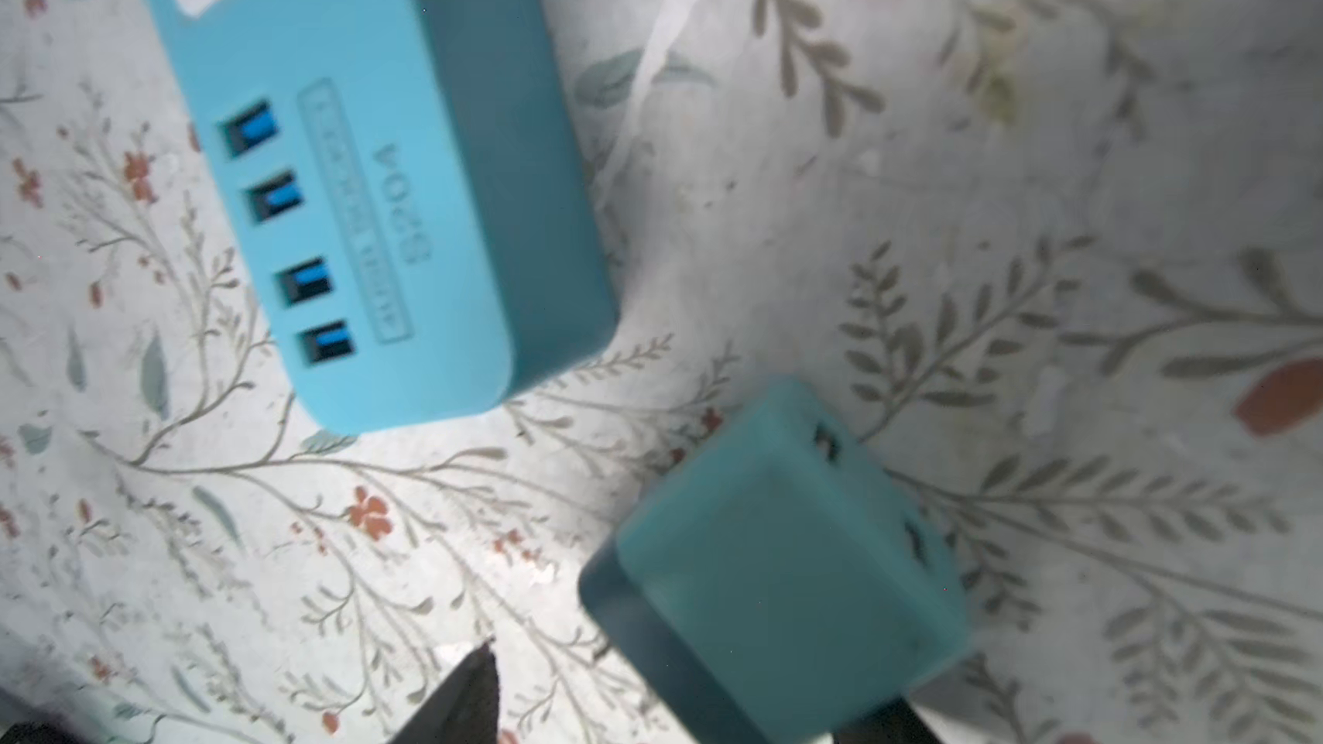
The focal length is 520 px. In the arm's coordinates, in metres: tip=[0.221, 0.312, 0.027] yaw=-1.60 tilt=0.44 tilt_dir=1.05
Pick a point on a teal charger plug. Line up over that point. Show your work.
Teal charger plug: at (361, 52)
Where the gripper would land: (693, 614)
Offset right in the picture ≈ -0.034 m
Offset up in the picture ≈ 0.094 m
Picture right, in the arm's axes = (cos(yaw), sin(yaw)) = (cos(-1.60), sin(-1.60)) = (-0.029, -1.000)
Picture up, in the arm's axes = (-sin(yaw), cos(yaw)) = (1.000, -0.029)
Move = offset right × picture right + offset up × picture up = -0.034 × (-0.029, -1.000) + 0.094 × (1.000, -0.029) = (0.095, 0.031) m
Goal = tip + move = (0.221, 0.312) + (0.095, 0.031) = (0.316, 0.343) m
Distance to move = √(0.095² + 0.031²) = 0.100 m
Lined up before the move (within 0.02 m)? 0.100 ≥ 0.02, so no
